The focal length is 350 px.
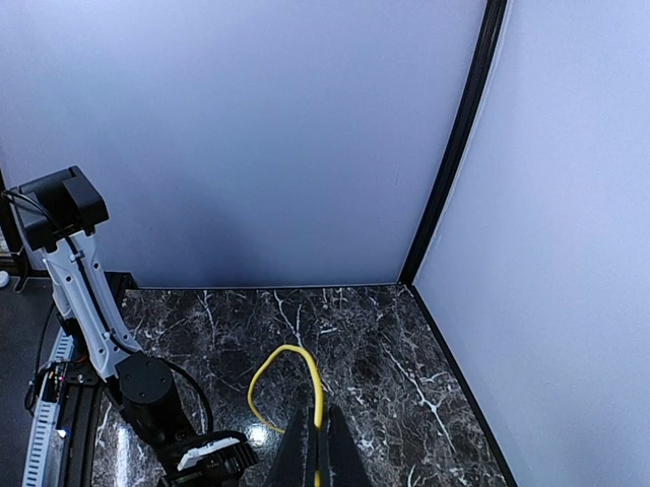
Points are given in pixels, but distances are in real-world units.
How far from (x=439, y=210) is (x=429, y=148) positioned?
16.0 centimetres

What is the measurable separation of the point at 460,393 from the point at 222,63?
2.566ft

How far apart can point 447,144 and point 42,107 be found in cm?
85.5

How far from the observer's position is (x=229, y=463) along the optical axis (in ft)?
0.81

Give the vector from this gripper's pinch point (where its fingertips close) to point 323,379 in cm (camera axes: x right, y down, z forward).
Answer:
(1.5, 20.6, 53.4)

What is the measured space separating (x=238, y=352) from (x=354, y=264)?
1.264ft

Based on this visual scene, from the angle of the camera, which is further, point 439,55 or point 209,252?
point 209,252

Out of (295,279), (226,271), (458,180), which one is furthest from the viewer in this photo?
(295,279)

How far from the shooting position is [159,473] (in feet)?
1.38

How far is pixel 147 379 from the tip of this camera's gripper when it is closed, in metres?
0.28

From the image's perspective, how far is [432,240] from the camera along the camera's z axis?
84.8 cm

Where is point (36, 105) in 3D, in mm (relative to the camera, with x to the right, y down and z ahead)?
(-531, -265, 477)

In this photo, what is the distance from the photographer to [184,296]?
736 millimetres

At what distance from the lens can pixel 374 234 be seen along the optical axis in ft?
2.77

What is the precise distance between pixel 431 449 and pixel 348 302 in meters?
0.75

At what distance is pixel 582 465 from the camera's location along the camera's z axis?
35.6cm

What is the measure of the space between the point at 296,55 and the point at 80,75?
15.60 inches

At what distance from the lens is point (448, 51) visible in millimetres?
595

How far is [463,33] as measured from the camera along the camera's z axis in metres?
0.57

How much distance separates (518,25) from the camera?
1.642 ft

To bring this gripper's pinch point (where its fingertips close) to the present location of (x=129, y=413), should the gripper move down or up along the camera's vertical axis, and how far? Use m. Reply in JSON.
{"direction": "down", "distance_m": 0.127}

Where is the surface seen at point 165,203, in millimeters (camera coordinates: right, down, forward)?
(-312, -85, 674)

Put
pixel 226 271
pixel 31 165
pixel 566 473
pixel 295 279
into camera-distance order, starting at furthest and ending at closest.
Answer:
pixel 295 279 → pixel 226 271 → pixel 31 165 → pixel 566 473

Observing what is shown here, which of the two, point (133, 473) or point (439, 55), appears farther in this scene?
point (439, 55)

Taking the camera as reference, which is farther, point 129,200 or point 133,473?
point 129,200

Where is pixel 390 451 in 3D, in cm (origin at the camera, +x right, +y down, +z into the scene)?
(12.9, 35.9, 51.8)

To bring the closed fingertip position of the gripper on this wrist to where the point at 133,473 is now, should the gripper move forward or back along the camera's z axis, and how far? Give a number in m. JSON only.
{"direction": "forward", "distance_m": 0.315}
